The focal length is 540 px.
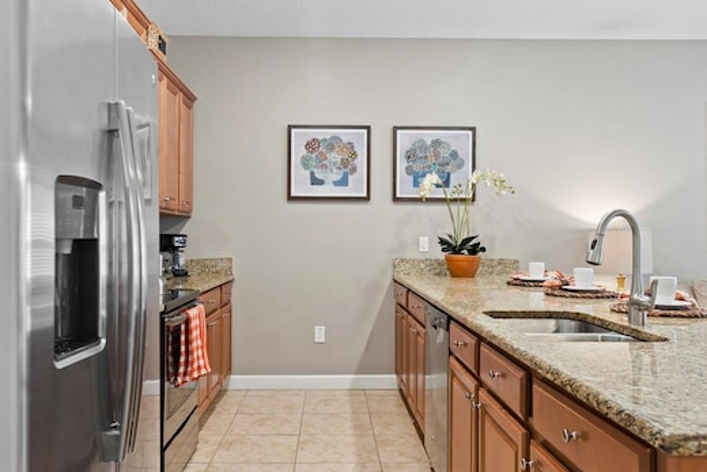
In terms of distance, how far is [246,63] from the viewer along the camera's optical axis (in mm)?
4122

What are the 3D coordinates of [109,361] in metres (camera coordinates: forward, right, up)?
(1.18, -0.54, -0.28)

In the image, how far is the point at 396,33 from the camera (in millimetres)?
4047

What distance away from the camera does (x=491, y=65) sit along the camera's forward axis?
13.8ft

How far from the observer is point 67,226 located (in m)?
1.03

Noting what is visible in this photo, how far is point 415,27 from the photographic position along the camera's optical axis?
3940 millimetres

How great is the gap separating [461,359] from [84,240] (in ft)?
4.66

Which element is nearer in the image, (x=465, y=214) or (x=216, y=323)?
(x=216, y=323)

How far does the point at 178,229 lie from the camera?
4.05 m

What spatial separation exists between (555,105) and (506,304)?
8.31 feet

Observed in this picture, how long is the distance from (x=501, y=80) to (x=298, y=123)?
1613 mm

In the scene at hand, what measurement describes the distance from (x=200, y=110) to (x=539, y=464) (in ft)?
11.7

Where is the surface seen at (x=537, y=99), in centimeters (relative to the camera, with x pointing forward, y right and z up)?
(423, 144, 106)

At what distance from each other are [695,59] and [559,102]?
1111mm

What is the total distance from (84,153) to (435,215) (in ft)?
11.0

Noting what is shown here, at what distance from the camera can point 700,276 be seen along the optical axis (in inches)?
167

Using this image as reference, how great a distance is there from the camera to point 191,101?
3.95 meters

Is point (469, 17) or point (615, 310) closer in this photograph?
point (615, 310)

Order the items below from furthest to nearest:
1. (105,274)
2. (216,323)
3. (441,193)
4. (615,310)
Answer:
(441,193) → (216,323) → (615,310) → (105,274)

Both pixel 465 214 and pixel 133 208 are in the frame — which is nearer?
pixel 133 208

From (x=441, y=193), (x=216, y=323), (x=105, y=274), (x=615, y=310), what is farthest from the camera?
(x=441, y=193)

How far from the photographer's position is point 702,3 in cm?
358

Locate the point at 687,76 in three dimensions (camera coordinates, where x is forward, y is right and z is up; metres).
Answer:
(4.26, 2.61, 1.24)
